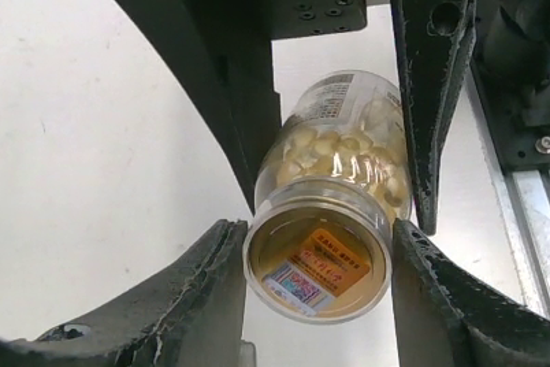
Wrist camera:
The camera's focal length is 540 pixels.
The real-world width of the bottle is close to 0.05 meters.
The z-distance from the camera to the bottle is 0.14 meters.
